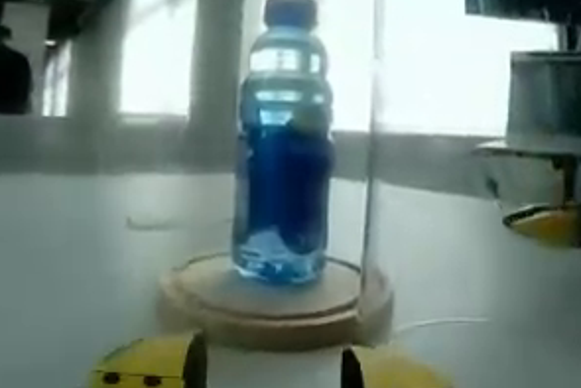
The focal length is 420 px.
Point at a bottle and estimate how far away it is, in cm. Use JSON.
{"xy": [284, 101], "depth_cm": 27.8}
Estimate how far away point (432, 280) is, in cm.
37.5
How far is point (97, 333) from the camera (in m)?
0.225
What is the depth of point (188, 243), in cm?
48.3
